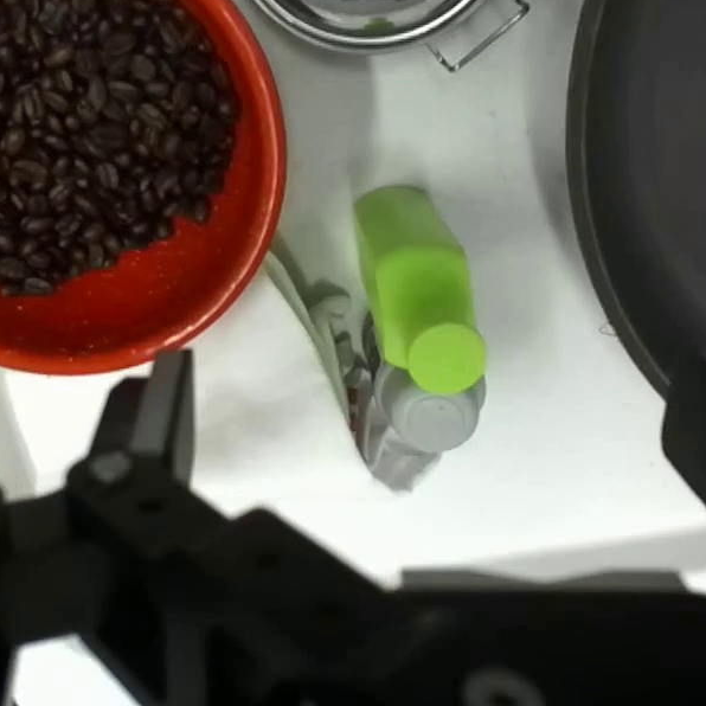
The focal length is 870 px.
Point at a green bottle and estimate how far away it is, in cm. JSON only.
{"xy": [417, 277], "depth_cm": 25.5}
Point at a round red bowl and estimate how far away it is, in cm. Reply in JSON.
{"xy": [122, 313], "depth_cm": 33.8}
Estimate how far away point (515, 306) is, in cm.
35.9
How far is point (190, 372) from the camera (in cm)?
14.6
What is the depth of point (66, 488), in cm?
11.3
